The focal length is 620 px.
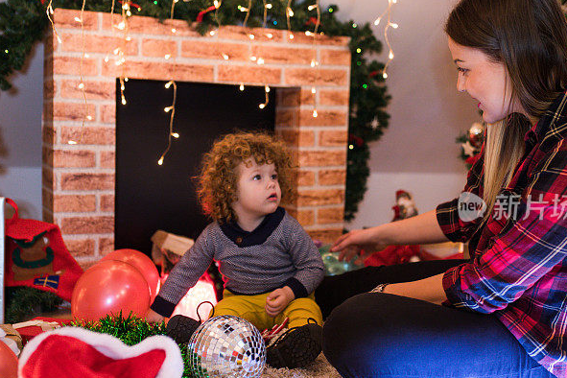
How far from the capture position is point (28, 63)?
2642 millimetres

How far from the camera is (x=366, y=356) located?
123 cm

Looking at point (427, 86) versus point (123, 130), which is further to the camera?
point (427, 86)

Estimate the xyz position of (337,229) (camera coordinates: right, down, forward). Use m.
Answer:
(0.27, 0.20, 3.05)

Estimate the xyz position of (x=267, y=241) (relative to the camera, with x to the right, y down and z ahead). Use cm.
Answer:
(-5, 16, 183)

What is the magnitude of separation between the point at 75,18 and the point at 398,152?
1.96m

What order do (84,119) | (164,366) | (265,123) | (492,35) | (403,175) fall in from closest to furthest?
(164,366)
(492,35)
(84,119)
(265,123)
(403,175)

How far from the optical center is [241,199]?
72.9 inches

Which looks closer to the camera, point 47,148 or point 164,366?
point 164,366

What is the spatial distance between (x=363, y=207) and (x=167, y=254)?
1.49 m

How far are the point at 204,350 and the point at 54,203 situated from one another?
1.48 m

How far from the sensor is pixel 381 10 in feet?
9.52

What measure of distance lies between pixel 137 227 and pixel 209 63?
82 cm

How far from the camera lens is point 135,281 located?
1.91 m

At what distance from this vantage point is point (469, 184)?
5.31 ft

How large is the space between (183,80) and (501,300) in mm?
1815

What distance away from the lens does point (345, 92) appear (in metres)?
2.93

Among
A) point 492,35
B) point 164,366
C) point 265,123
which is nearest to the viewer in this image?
point 164,366

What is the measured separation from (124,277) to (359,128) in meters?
1.65

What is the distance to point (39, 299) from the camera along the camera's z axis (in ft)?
7.27

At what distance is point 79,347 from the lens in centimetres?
100

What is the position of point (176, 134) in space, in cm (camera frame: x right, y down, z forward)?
(-47, -24, 269)

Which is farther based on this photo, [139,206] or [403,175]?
[403,175]
